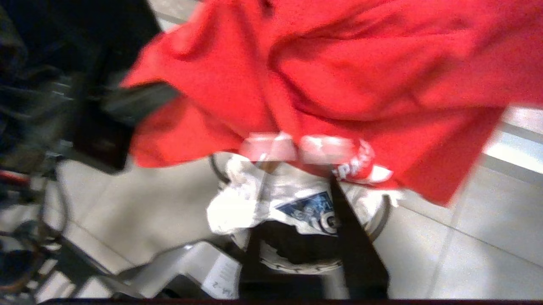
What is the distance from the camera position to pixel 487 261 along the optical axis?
0.742m

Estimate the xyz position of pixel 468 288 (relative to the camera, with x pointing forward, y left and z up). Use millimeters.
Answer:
(731, -532, -368)

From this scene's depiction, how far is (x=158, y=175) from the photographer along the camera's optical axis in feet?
3.617

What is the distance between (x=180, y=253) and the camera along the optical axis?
741 millimetres

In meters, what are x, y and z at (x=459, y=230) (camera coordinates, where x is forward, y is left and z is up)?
(0.773, -0.535, -0.222)

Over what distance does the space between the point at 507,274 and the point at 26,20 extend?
115.6 cm

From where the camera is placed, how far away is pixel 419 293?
744mm

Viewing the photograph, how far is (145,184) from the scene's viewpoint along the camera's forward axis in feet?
3.617

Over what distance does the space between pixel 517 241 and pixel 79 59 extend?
1.106 metres

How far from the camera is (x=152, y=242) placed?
1.009 m

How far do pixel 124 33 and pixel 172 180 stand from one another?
2.336ft

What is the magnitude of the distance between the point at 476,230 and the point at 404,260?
0.220m

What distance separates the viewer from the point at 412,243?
79.1 centimetres

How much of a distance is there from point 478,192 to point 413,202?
0.183m

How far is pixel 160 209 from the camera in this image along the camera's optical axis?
1056mm

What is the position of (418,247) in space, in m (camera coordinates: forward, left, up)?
(0.783, -0.422, -0.272)

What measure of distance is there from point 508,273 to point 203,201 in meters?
0.957

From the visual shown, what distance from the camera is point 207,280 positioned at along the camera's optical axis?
0.705 meters
